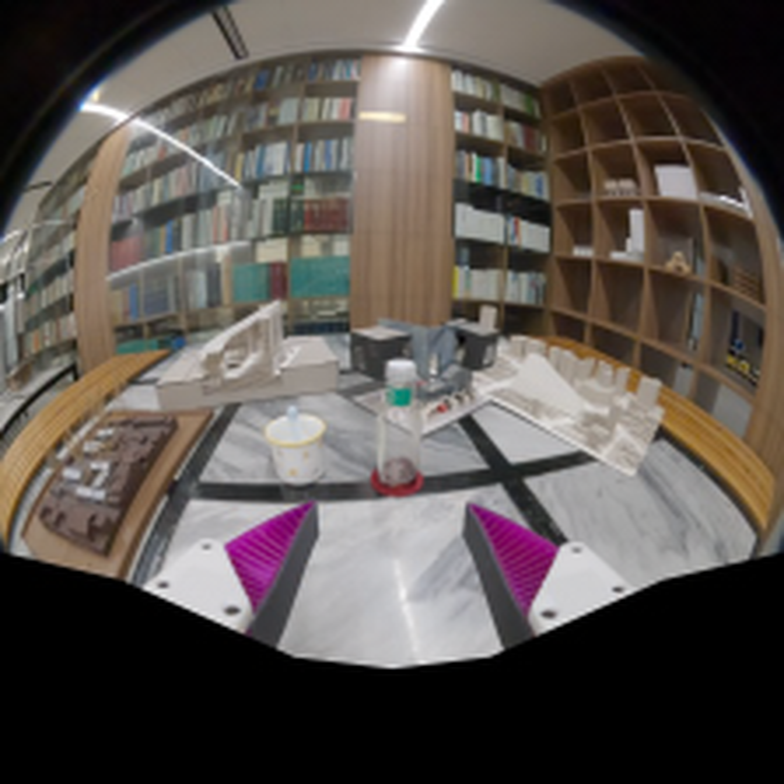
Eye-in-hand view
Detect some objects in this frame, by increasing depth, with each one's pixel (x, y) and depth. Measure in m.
clear plastic bottle: [400, 414]; 0.423 m
white cup: [299, 463]; 0.463 m
red coaster: [414, 484]; 0.494 m
white architectural model: [589, 407]; 0.774 m
white architectural model: [253, 358]; 0.778 m
white box: [316, 369]; 0.812 m
book: [194, 281]; 1.867 m
book: [250, 281]; 1.969 m

